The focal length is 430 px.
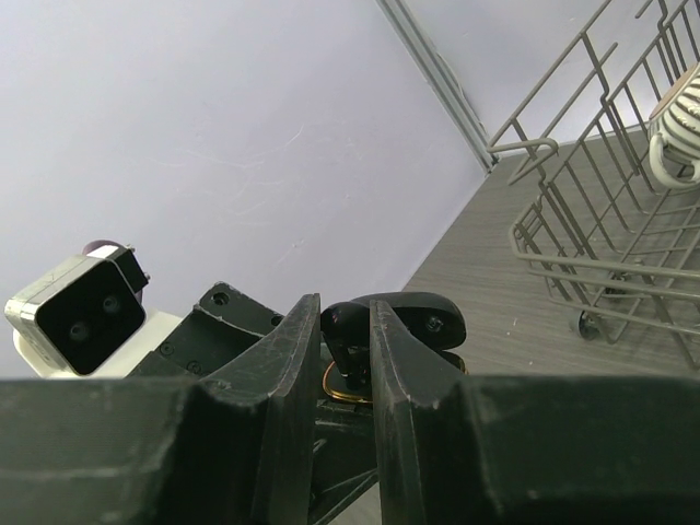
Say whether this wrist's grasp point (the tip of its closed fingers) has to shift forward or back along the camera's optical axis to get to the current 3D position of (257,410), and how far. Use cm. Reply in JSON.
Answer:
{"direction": "back", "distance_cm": 9.1}

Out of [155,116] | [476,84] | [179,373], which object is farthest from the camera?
[476,84]

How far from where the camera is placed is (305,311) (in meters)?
0.13

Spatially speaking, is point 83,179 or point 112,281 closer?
point 112,281

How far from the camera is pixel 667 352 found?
0.37 m

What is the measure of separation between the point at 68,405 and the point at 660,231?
1.840ft

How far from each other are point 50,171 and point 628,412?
65.3 cm

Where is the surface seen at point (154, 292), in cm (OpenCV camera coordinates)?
(-27.7, 4.3, 59.9)

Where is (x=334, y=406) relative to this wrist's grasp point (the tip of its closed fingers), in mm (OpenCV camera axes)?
(-4, 35, 7)

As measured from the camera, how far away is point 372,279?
2.563 ft

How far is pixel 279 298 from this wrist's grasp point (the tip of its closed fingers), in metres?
0.56

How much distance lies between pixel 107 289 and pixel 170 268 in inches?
17.26

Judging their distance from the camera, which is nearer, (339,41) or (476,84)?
(339,41)

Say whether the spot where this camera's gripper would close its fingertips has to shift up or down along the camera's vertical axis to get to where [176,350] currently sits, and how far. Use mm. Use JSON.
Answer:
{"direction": "down", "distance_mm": 24}

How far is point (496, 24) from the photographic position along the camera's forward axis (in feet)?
2.24

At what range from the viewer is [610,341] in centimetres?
40.9

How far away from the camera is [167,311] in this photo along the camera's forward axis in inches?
23.98

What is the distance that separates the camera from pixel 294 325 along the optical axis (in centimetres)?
11.7

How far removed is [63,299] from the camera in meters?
0.18

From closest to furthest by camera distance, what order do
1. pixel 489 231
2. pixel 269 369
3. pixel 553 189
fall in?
pixel 269 369
pixel 553 189
pixel 489 231

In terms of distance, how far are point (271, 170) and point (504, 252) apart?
0.38 metres

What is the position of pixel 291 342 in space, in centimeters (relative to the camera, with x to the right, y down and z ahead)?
(-1.5, 1.9, 10.3)

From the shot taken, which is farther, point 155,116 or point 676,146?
point 155,116

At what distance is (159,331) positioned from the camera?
0.21 m

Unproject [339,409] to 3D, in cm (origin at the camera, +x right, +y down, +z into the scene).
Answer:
(-0.4, 5.3, 15.5)

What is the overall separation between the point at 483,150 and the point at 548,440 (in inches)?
36.31

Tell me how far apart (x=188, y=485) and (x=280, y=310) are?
66.5 centimetres
